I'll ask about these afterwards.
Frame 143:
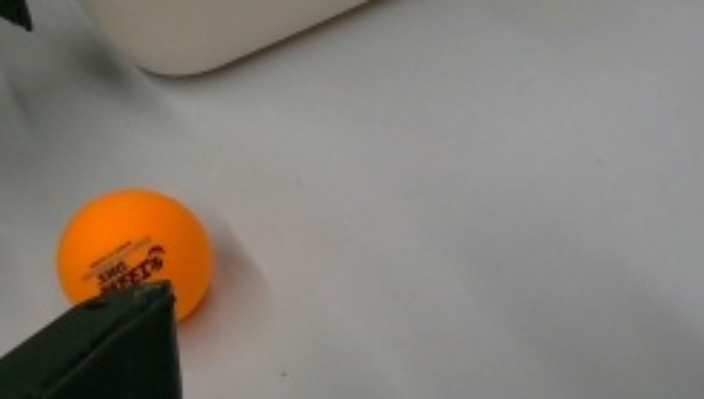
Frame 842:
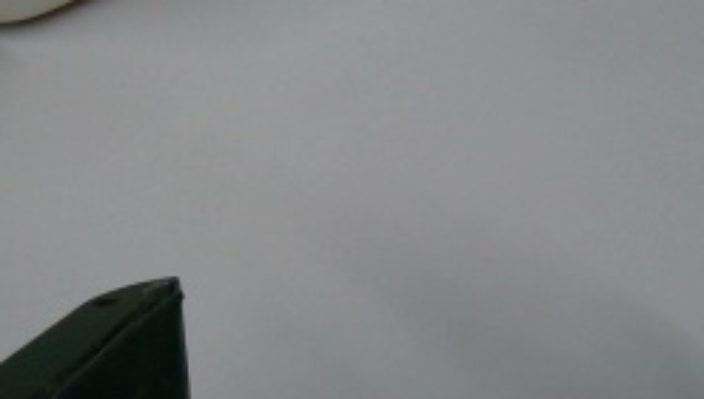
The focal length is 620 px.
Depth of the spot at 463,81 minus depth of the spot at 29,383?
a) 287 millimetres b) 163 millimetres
b)
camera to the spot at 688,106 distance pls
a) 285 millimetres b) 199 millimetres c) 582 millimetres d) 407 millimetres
b)
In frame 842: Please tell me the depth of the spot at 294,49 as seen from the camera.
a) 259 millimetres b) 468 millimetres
a)
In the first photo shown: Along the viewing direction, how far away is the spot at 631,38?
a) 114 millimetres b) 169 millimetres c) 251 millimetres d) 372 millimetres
c)
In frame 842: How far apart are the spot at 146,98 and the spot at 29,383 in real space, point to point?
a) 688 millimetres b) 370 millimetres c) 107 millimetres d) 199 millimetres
d)
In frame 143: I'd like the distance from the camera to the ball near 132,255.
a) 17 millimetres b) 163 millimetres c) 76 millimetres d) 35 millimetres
b)
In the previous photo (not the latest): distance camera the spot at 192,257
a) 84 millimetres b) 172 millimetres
b)
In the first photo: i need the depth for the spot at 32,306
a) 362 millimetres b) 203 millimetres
b)
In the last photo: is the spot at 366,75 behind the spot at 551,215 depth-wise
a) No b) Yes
b)
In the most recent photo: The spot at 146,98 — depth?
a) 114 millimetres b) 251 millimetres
b)
